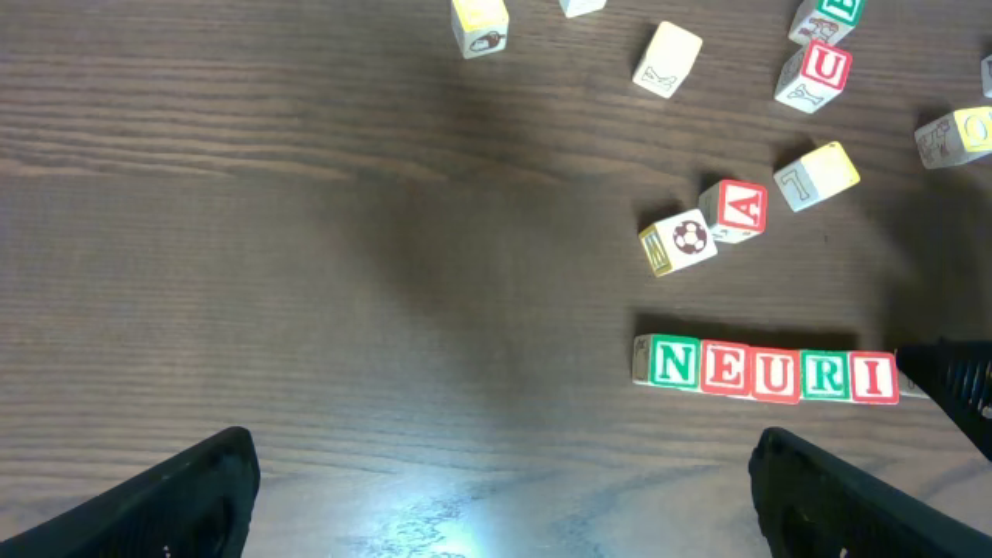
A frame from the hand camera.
Camera view: the red-faced cube at <735, 200> left or right of the gripper? Tell me briefly.
I'm going with right.
So how far away from us is the red-faced cube at <735, 200> in this picture? A rough figure will do. Tell me briefly.
Depth: 306 millimetres.
